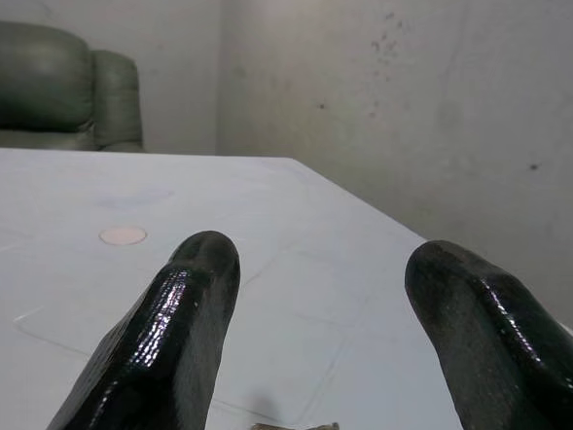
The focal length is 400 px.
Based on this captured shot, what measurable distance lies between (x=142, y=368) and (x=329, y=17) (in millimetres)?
1050

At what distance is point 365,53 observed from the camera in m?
0.864

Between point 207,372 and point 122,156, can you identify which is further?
point 122,156

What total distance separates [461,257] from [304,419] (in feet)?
0.563

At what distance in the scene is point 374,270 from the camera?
40.1 centimetres

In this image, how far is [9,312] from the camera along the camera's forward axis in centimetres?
27.8

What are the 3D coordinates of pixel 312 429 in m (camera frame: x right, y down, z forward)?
(0.014, 0.115, 0.212)

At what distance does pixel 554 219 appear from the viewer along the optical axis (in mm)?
508

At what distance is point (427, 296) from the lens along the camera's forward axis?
0.302 ft

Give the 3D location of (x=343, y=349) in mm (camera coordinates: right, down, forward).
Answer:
(41, 95, 278)

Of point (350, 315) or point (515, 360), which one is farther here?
point (350, 315)

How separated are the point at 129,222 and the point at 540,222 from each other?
0.519m

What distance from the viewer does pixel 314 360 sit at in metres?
0.264

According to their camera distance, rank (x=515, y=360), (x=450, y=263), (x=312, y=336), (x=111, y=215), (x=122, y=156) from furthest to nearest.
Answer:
(x=122, y=156) > (x=111, y=215) > (x=312, y=336) > (x=450, y=263) > (x=515, y=360)

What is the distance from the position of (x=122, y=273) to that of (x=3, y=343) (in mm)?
103

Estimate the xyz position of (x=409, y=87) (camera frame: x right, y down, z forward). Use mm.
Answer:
(238, -248, 770)

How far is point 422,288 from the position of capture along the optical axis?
0.095 meters

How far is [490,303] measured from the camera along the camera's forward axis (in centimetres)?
6.8

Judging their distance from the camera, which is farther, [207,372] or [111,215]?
[111,215]

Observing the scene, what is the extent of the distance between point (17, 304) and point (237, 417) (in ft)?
0.614

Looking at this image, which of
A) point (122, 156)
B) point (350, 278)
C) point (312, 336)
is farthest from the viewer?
point (122, 156)

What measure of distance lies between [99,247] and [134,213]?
98 mm

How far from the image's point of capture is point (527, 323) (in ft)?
0.208
